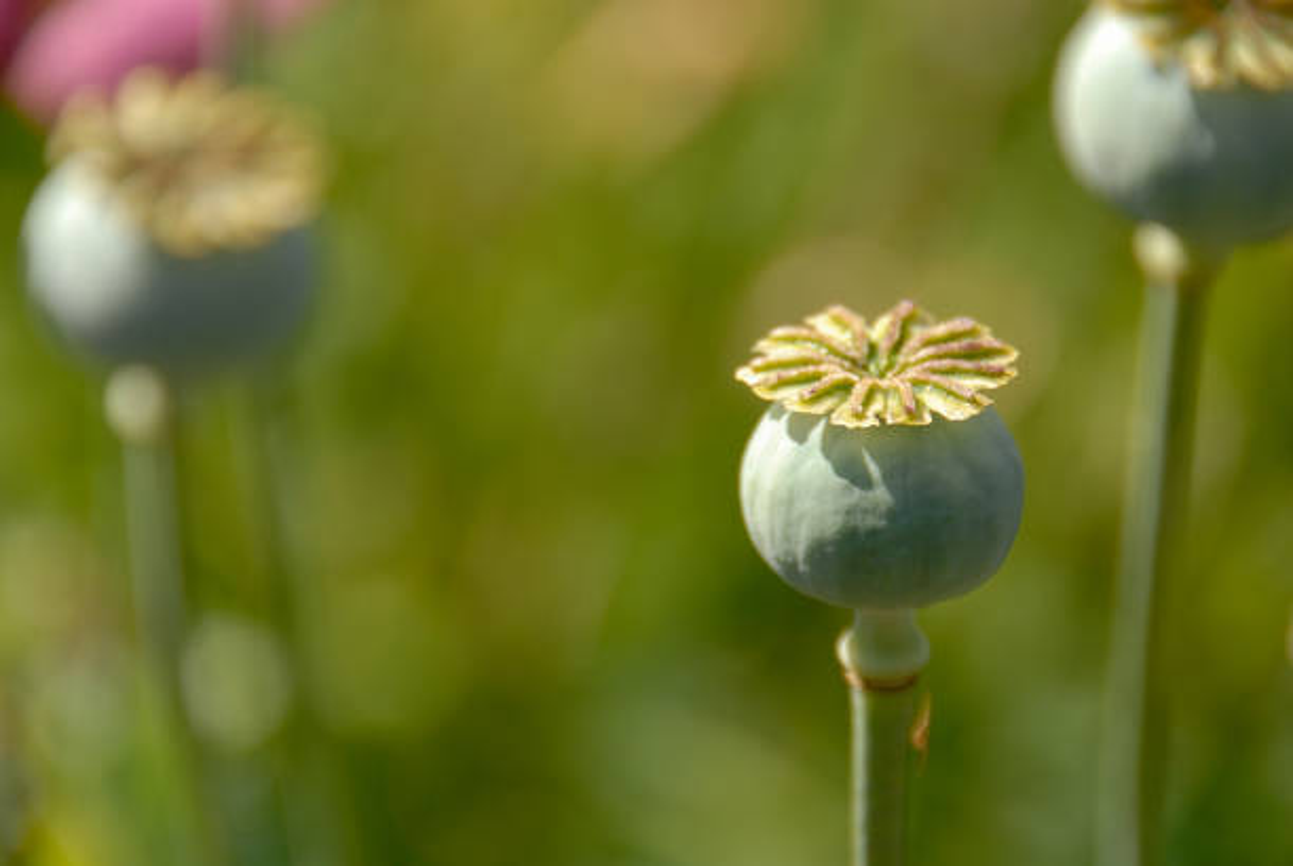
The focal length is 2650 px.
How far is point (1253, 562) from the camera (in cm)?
40.5
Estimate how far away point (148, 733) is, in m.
0.39
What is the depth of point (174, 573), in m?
0.31
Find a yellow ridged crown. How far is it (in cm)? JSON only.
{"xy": [197, 159], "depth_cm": 31.9}
